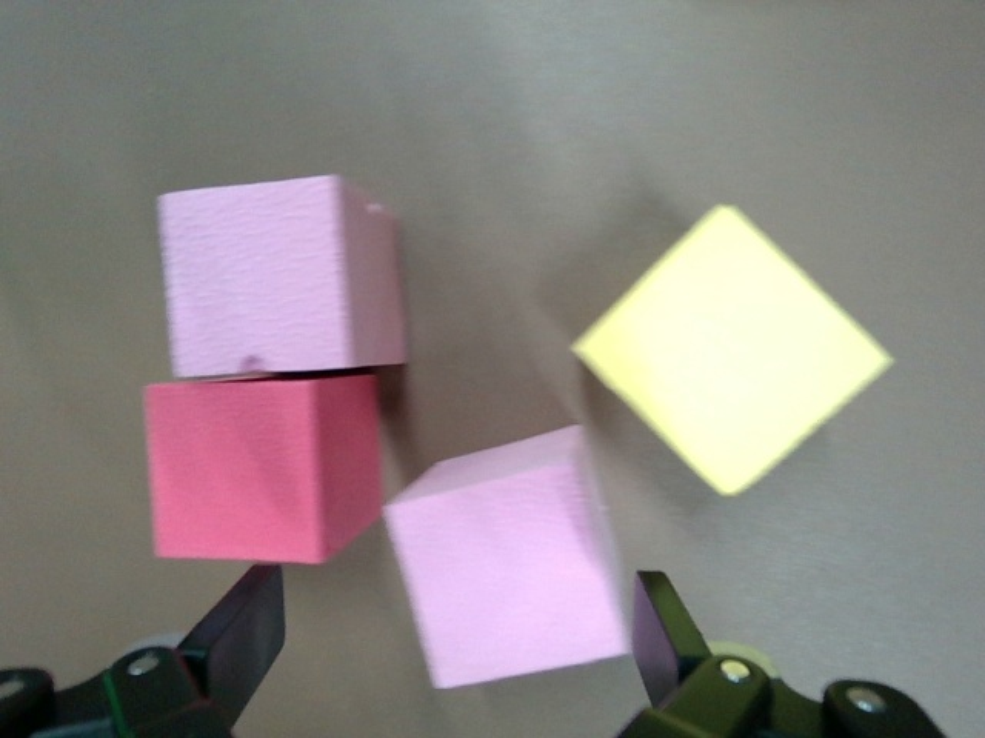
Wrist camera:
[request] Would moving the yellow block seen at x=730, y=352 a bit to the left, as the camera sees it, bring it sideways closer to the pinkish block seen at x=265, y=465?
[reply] Yes.
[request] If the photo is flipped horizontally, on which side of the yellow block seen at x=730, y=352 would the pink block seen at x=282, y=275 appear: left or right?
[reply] Right.
